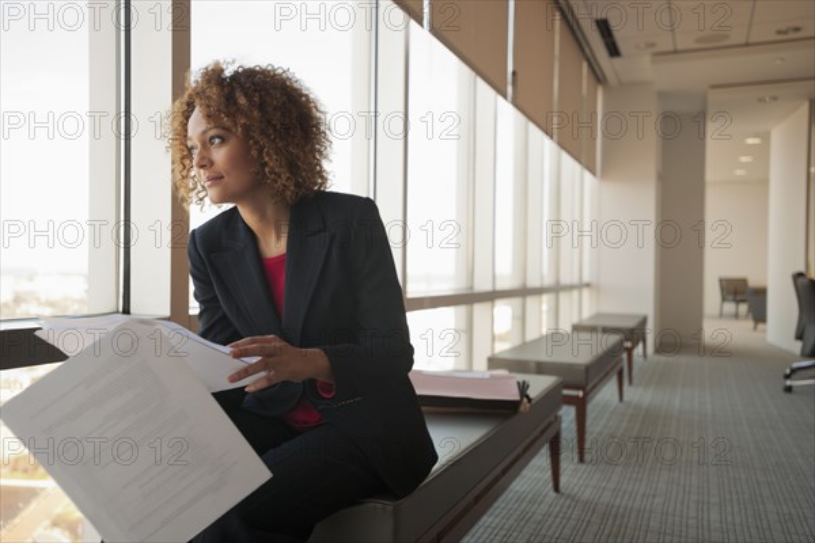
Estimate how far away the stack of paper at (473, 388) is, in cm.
202.3
